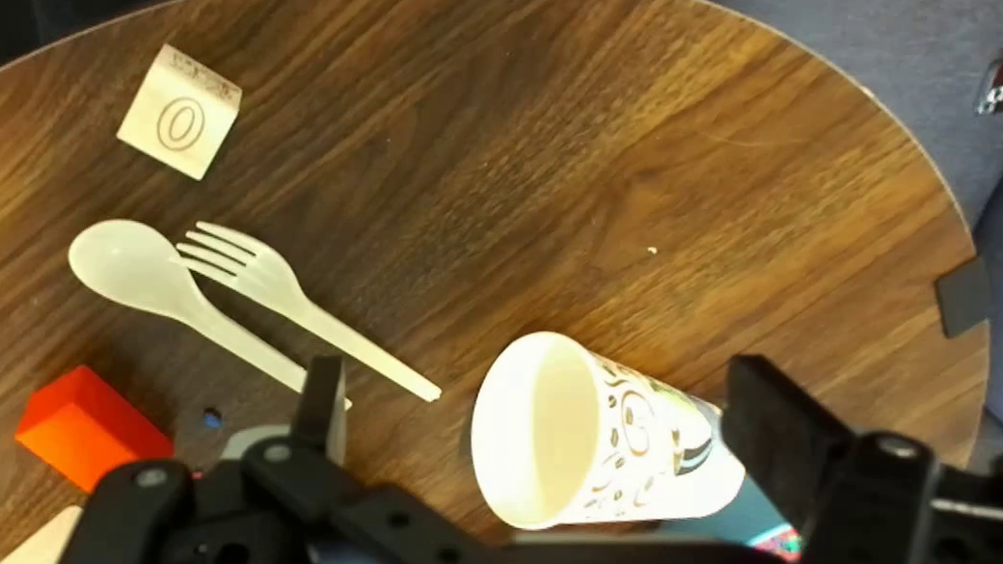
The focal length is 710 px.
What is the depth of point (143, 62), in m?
0.258
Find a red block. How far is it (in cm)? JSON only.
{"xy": [92, 430], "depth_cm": 28.5}
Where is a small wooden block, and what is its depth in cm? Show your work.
Position in the image: (180, 122)
Endpoints: (157, 160), (206, 66)
Size in pixels = √((206 − 157)² + (160 − 66)²) = 106 px
Physical size ≈ 3.7 cm
Depth = focal length × physical size / size in pixels = 710 × 3.7 / 106 = 24.8 cm
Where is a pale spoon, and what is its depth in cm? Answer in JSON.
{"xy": [122, 265], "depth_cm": 28.6}
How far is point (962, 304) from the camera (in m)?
0.410
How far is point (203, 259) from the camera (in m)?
0.300
